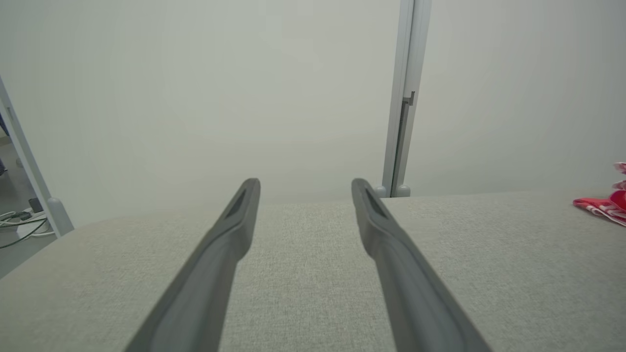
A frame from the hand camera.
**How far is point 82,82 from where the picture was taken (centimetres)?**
54.8 centimetres

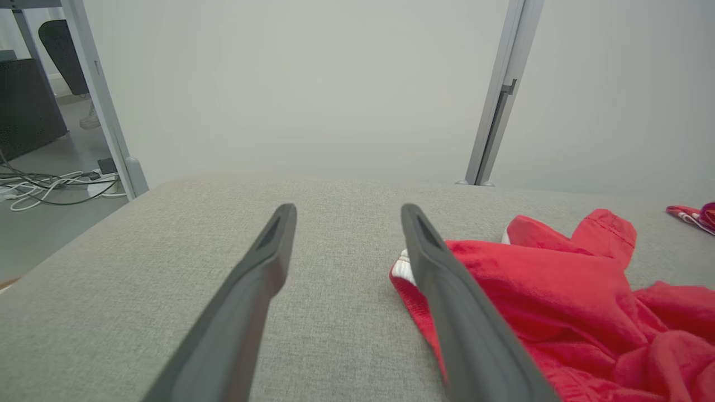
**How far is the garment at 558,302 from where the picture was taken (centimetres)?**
16.9 centimetres

